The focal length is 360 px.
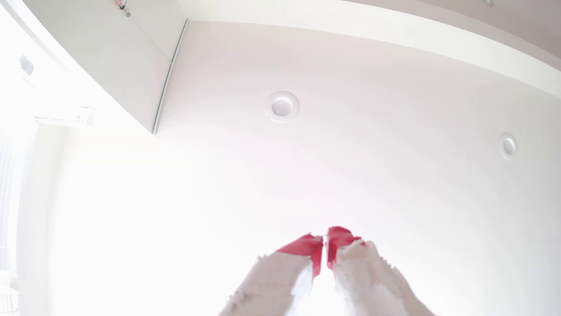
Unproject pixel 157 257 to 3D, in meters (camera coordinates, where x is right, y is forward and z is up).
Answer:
(-0.574, 1.373, -0.389)

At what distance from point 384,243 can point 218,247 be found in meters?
0.664

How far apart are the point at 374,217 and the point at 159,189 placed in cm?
89.5

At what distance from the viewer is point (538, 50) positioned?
4.518 ft

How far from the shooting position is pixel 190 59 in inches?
62.11

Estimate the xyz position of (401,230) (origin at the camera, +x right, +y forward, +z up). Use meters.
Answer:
(0.432, 1.395, -0.264)

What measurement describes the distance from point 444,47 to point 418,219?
0.831 metres

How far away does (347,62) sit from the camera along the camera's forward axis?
1.563 meters

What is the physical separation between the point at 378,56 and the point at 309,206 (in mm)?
757

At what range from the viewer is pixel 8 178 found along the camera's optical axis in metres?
1.108

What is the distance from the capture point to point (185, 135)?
148.9 cm

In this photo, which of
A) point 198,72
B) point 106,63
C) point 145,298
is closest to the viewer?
point 106,63

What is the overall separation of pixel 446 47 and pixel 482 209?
0.787m

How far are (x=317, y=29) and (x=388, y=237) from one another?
99.4cm

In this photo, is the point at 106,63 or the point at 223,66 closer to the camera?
the point at 106,63

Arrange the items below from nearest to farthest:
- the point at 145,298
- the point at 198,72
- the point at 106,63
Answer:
the point at 106,63
the point at 145,298
the point at 198,72

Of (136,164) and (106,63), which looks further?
(136,164)

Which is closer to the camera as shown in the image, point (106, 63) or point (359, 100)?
point (106, 63)

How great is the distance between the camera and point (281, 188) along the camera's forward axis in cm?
143.5

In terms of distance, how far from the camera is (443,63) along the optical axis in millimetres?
1568

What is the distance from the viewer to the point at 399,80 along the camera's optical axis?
1542 millimetres

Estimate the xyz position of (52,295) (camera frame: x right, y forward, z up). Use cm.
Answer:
(-127.1, 132.0, -68.3)

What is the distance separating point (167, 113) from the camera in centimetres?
151.5
